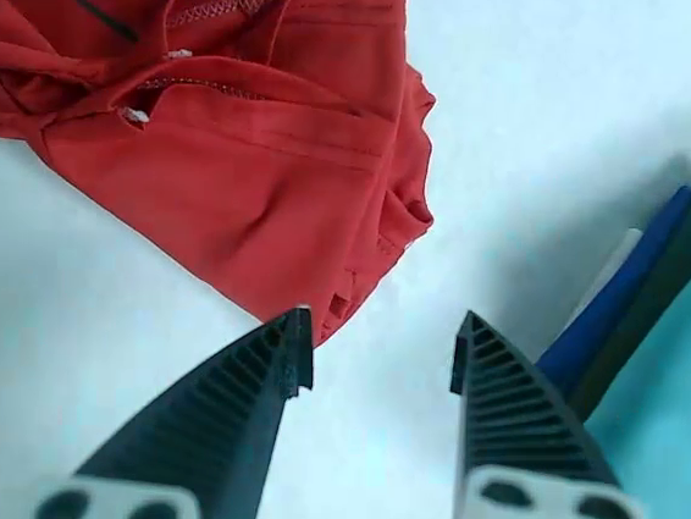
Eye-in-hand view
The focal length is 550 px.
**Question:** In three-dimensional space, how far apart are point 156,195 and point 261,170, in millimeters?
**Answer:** It comes to 39 mm.

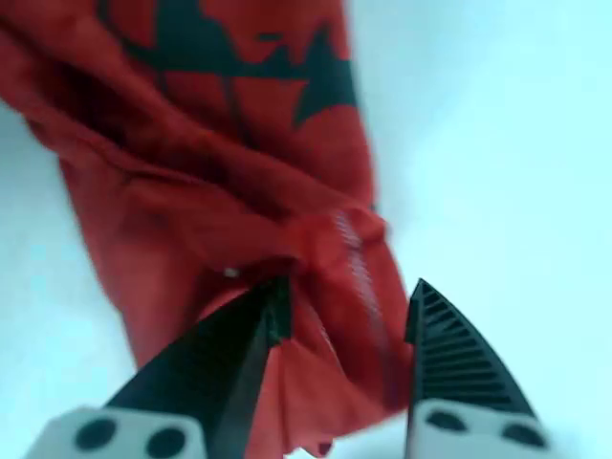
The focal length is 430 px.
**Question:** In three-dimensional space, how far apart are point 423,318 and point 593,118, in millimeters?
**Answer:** It comes to 118 mm.

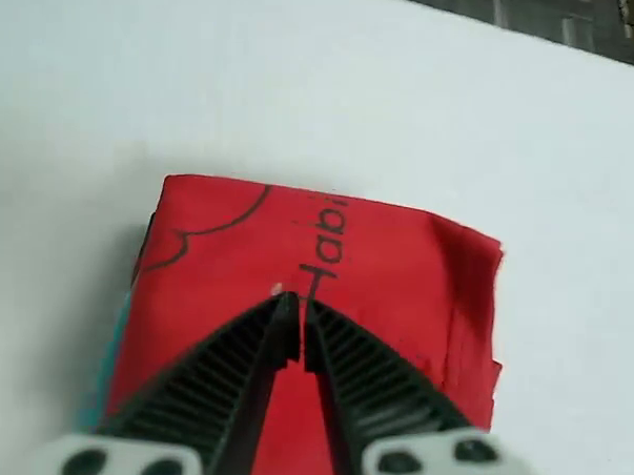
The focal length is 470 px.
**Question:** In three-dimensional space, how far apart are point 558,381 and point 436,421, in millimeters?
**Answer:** It comes to 267 mm.

